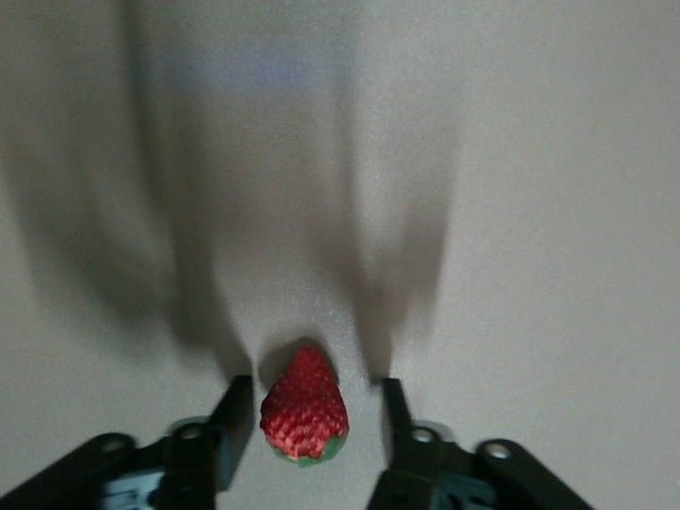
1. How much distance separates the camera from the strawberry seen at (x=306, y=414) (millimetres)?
134 millimetres.
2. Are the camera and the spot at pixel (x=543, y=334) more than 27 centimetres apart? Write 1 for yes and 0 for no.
0
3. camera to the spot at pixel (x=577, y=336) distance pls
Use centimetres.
16.2 centimetres.
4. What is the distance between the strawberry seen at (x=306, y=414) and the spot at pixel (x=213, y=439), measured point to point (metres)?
0.031 metres.
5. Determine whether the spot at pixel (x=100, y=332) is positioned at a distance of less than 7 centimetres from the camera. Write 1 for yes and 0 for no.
0
